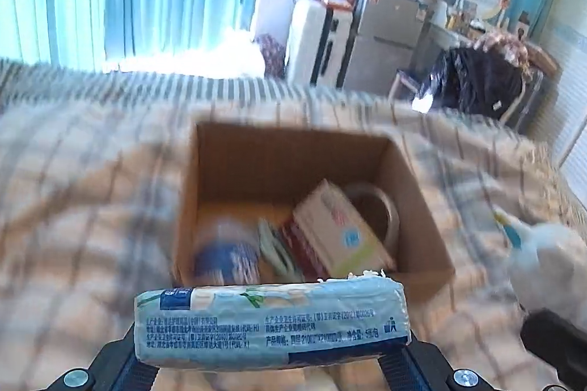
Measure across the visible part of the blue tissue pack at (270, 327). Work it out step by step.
Real size ≈ 2.2 cm
Edges: (267, 285), (274, 370)
Apparent size = √((274 - 267)² + (370 - 285)²) = 85 px
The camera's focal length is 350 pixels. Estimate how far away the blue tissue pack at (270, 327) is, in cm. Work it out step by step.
Depth = focal length × real size / apparent size = 350 × 2.2 / 85 = 9.1 cm
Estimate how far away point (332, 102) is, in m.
0.568
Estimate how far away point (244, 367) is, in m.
0.082
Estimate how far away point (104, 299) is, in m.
0.251
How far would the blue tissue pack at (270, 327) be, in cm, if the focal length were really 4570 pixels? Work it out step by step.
Depth = focal length × real size / apparent size = 4570 × 2.2 / 85 = 118.3 cm
